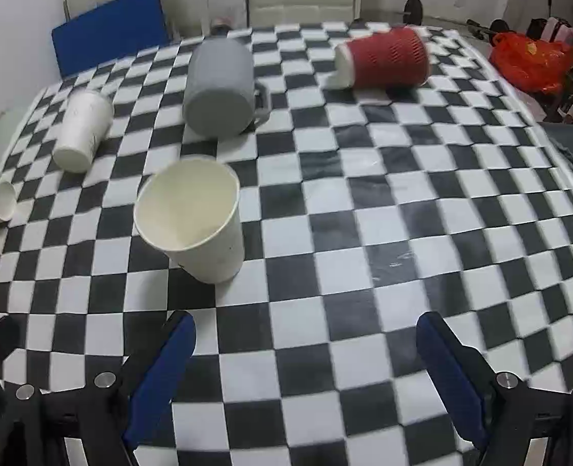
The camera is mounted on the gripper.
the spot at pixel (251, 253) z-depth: 27 cm
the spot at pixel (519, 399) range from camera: 6 cm
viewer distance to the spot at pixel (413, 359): 22 cm
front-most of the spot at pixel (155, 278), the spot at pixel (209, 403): The spot at pixel (209, 403)
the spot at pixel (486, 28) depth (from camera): 192 cm
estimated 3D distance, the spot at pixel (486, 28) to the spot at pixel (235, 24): 216 cm
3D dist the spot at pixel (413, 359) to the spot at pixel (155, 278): 23 cm
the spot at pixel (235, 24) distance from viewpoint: 181 cm
